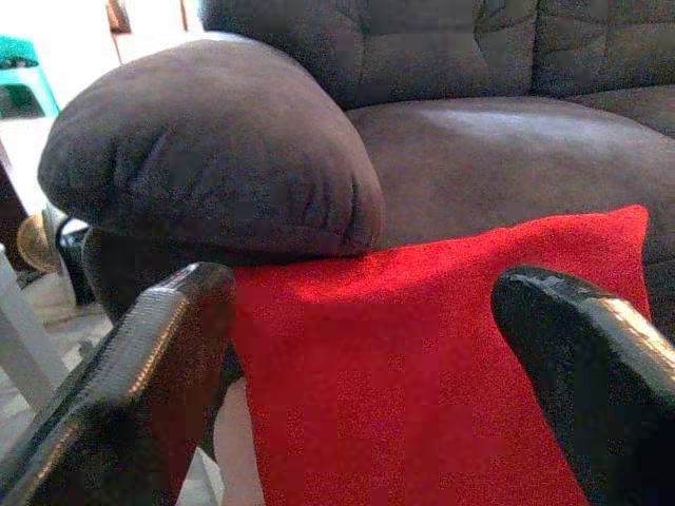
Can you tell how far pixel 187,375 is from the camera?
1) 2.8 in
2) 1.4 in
1
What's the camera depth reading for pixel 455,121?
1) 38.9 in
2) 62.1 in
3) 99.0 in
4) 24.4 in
4
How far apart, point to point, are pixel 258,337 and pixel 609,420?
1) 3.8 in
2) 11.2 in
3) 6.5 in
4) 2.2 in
2
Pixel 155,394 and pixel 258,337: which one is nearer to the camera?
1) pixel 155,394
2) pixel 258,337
1
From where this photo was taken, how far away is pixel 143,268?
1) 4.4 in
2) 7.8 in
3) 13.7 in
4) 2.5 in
3
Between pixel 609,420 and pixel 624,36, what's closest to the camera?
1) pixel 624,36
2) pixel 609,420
2
